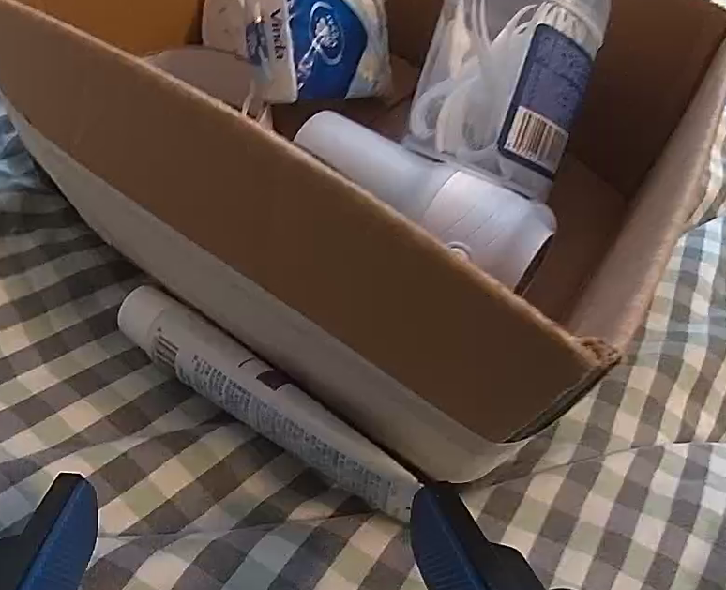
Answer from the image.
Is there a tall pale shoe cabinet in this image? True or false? false
the open brown cardboard box at (257,192) further from lens than the point at (673,78)
True or false? false
Where in the image do you see a white cylindrical bottle, and how far from the camera (in centimetres)? (435,192), 19.0 centimetres
Are the camera and the point at (158,173) more than 8 centimetres apart? True or false? true
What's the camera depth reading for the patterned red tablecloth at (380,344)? patterned red tablecloth not visible
